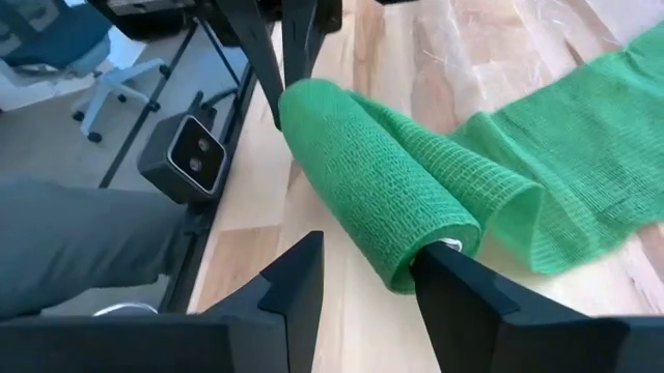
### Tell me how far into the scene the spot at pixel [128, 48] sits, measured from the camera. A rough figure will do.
2368 millimetres

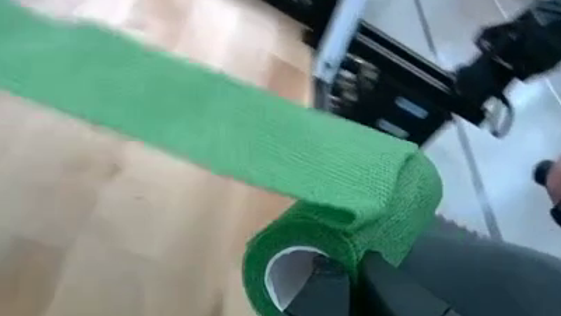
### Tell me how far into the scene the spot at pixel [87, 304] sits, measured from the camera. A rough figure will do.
231 millimetres

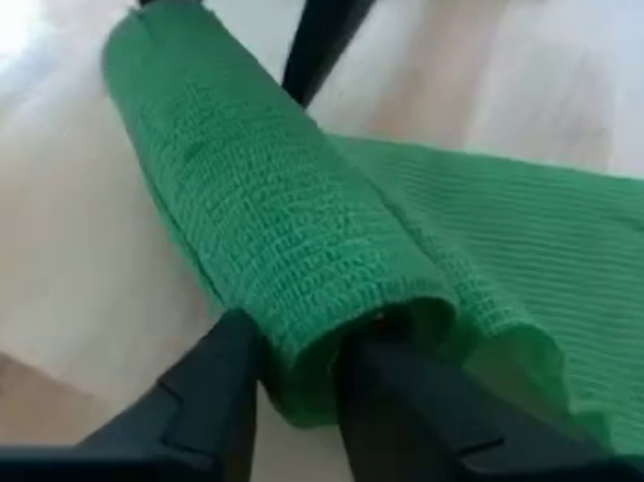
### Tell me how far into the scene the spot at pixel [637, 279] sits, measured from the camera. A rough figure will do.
176 millimetres

